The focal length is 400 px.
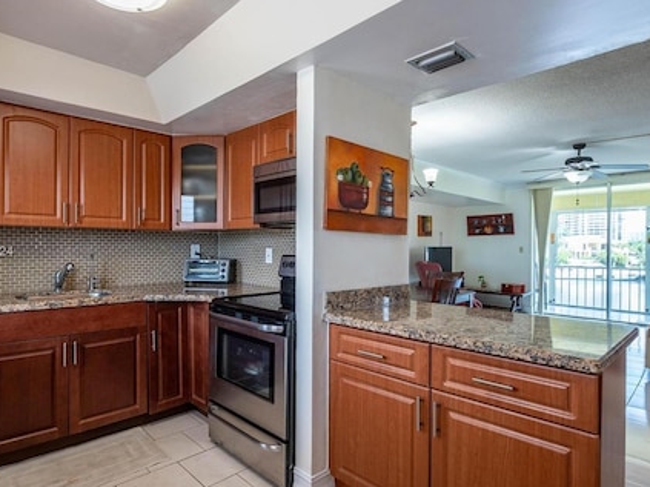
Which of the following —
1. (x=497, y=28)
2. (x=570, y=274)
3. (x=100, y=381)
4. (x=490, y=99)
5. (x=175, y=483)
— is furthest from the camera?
(x=570, y=274)

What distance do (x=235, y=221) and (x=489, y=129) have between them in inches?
108

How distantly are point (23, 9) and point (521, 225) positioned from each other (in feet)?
24.3

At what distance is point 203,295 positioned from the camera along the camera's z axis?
264 centimetres

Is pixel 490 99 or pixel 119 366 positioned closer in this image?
pixel 119 366

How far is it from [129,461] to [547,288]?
7.35 metres

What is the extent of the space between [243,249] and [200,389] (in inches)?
48.1

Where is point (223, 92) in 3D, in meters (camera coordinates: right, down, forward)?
(-0.59, -0.86, 2.28)

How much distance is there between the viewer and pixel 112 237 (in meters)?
3.08

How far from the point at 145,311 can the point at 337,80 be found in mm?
1877

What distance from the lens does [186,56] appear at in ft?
7.66

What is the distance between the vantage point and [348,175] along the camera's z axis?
2.10 meters

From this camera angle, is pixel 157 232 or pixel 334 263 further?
pixel 157 232

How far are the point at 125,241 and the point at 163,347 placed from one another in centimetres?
100

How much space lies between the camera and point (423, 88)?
2.26m

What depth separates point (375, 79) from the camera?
2149mm

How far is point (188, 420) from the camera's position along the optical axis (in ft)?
9.03

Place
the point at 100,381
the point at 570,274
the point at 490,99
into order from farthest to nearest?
the point at 570,274 > the point at 490,99 > the point at 100,381

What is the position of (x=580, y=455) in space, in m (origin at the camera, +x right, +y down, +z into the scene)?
(0.77, 0.65, 1.23)

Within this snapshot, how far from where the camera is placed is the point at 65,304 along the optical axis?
2265 millimetres

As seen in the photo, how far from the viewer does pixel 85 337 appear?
92.7 inches

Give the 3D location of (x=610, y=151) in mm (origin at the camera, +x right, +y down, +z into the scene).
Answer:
(3455, -1113, 5045)

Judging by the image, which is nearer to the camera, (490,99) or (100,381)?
(100,381)
